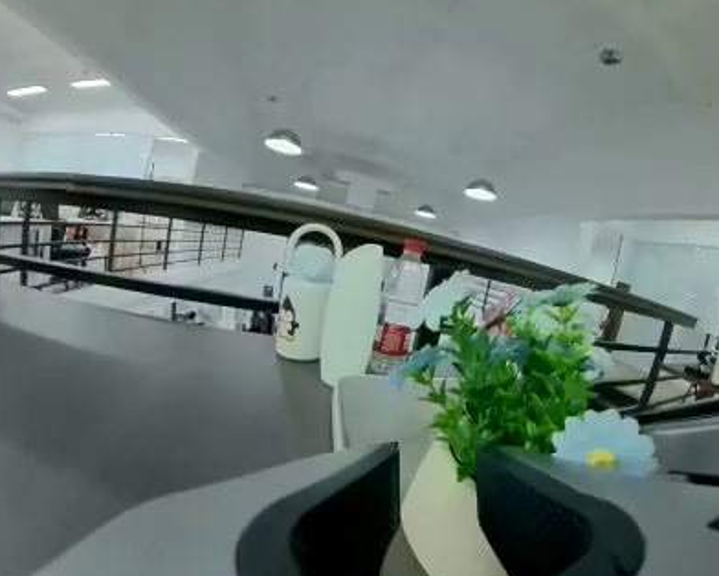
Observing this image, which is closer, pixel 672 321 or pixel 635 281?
pixel 672 321

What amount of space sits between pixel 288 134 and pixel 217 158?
2262 mm

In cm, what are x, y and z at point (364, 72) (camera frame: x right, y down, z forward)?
(-10.8, -291.2, 336.7)

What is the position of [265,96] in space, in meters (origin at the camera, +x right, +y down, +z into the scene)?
(-1.538, -2.797, 3.847)

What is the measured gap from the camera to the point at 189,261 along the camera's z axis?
4923 mm

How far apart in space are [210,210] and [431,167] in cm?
560.8

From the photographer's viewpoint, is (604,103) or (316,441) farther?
(604,103)

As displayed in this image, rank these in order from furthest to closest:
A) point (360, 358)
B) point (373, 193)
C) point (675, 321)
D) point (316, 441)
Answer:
1. point (373, 193)
2. point (675, 321)
3. point (360, 358)
4. point (316, 441)

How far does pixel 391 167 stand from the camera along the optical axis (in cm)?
587.1

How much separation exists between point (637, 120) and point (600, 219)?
1395mm

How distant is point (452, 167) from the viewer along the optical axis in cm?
518.1

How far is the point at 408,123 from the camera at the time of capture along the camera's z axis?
168.20 inches

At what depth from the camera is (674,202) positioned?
66.73 inches

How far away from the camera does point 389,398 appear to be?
1.117ft

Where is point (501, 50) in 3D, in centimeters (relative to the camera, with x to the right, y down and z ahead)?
(133.1, -267.1, 226.7)

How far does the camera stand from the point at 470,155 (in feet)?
14.87

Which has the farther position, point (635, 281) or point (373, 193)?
point (373, 193)

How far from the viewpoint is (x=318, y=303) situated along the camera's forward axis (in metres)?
0.44

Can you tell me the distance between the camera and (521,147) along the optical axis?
148.60 inches

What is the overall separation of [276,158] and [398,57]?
10.837 ft

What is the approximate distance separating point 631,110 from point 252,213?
4170 mm

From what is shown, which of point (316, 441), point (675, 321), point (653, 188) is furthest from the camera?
point (653, 188)

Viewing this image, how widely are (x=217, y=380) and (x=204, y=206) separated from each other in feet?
1.31
